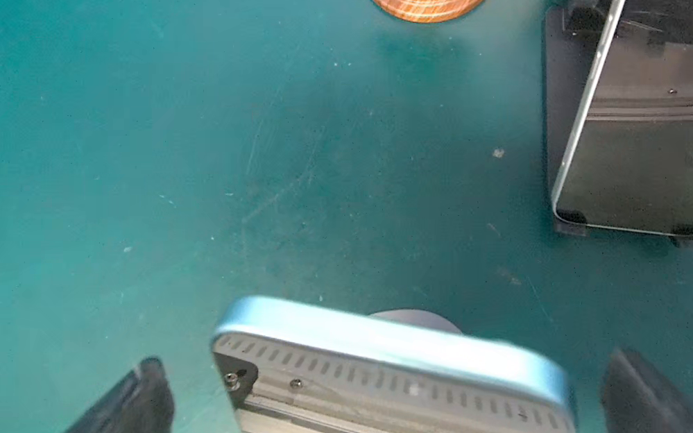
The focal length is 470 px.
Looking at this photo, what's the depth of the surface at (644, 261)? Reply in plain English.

The surface at (644, 261) sits 9.1 in from the camera.

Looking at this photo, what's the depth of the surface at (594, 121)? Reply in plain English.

The surface at (594, 121) sits 6.8 in from the camera.

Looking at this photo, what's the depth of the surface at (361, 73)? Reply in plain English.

The surface at (361, 73) sits 10.7 in from the camera.

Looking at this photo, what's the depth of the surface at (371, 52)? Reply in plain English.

The surface at (371, 52) sits 10.8 in from the camera.

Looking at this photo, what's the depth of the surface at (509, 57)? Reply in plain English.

The surface at (509, 57) sits 10.2 in from the camera.

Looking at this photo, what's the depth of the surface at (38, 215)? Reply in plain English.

The surface at (38, 215) sits 11.5 in from the camera.

